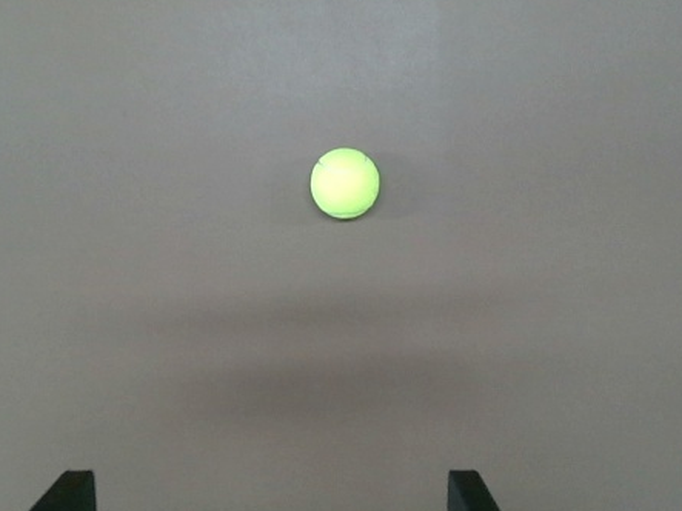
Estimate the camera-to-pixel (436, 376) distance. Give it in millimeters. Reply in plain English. The z-distance from the camera to pixel (436, 376) is 621 mm.
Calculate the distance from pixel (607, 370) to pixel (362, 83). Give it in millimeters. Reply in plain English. distance from pixel (607, 370) to pixel (362, 83) is roughly 382 mm
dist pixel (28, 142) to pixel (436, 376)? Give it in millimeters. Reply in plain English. The real-world distance between pixel (28, 142) and pixel (436, 376) is approximately 476 mm.
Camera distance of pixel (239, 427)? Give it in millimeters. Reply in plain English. The camera is separated from pixel (239, 427) by 625 mm.
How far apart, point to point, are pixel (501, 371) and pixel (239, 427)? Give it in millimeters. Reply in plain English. The distance from pixel (501, 371) to pixel (239, 427) is 278 mm.
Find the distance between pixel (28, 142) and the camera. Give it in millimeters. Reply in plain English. From the viewpoint of this photo, pixel (28, 142) is 578 mm away.
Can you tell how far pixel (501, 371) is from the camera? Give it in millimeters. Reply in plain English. In this image, the depth of pixel (501, 371) is roughly 621 mm.
